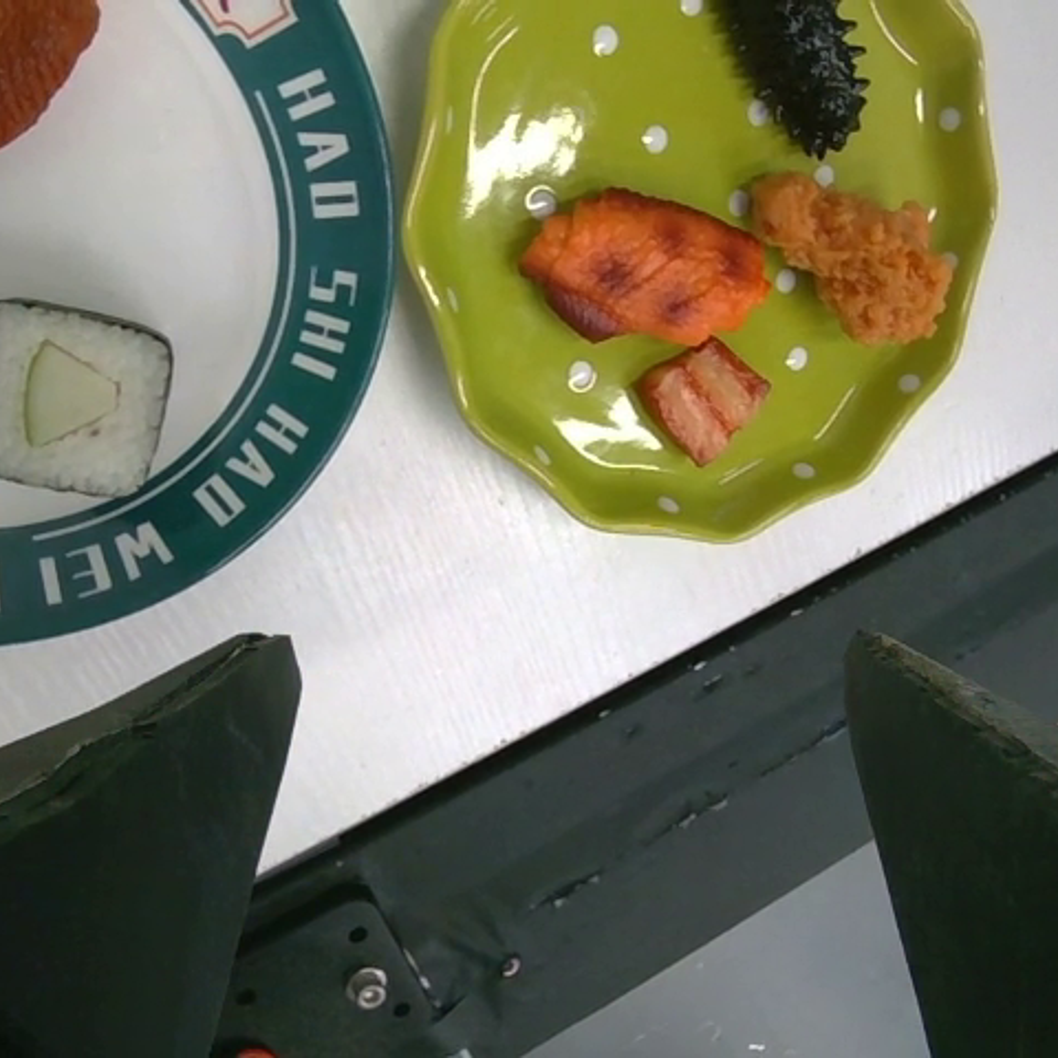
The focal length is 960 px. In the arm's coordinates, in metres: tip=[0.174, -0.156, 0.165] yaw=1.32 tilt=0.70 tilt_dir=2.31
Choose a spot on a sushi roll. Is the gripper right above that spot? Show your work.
Sushi roll: pixel (71, 369)
Going straight down, the gripper lands at: (359, 460)
Error right in the image ≈ -0.070 m
Error up in the image ≈ 0.035 m
Image right, in the arm's axes = (cos(yaw), sin(yaw)) = (cos(1.32), sin(1.32)) = (0.248, 0.969)
Image up, in the arm's axes = (-sin(yaw), cos(yaw)) = (-0.969, 0.248)
Move = error right × image right + error up × image up = -0.070 × (0.248, 0.969) + 0.035 × (-0.969, 0.248) = (-0.051, -0.059) m
Goal = tip + move = (0.174, -0.156) + (-0.051, -0.059) = (0.123, -0.215) m
Distance to move = √((-0.051)² + (-0.059)²) = 0.078 m
Lined up (within 0.02 m)? 0.078 ≥ 0.02, so no
